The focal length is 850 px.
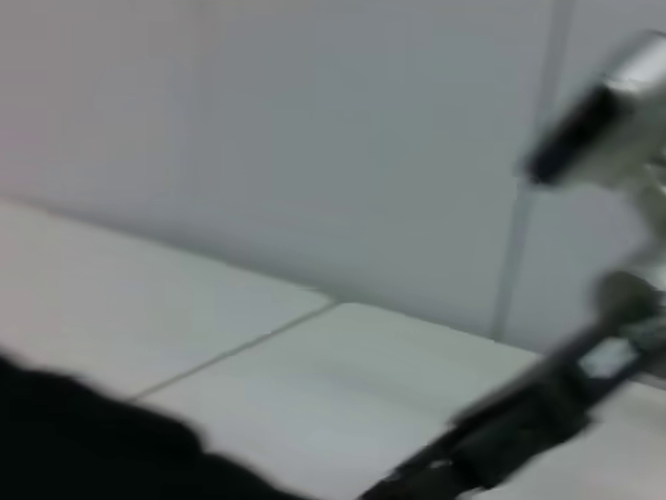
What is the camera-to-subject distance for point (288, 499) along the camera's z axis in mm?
459

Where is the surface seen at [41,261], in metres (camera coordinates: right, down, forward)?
(-0.289, 0.012, 0.838)

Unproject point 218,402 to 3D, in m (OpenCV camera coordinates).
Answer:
(-0.081, 0.108, 0.598)

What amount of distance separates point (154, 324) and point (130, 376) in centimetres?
11.4

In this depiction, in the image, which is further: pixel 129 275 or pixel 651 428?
pixel 129 275

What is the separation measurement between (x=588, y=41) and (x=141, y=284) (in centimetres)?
47.4

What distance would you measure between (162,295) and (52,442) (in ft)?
1.045

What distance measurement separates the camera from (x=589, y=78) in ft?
2.591

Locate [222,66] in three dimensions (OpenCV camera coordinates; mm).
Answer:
(-118, -197, 915)

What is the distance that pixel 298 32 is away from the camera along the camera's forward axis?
2.879 ft

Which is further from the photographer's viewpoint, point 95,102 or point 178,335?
point 95,102

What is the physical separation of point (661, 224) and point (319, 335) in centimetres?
35.5

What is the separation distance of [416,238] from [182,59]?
32.2 cm

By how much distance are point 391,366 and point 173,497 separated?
0.308 meters

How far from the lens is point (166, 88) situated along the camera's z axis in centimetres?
94.5

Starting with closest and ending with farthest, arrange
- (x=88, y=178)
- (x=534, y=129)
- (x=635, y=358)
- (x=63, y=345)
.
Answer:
(x=635, y=358)
(x=63, y=345)
(x=534, y=129)
(x=88, y=178)

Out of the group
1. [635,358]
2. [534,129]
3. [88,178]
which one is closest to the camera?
[635,358]

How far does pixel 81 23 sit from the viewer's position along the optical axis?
3.154ft

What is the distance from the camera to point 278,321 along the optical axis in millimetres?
791

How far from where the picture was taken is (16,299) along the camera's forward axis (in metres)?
0.726

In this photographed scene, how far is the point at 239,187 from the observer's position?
94.1 centimetres

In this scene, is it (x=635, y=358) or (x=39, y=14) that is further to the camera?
(x=39, y=14)

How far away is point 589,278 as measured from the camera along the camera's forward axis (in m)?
0.826
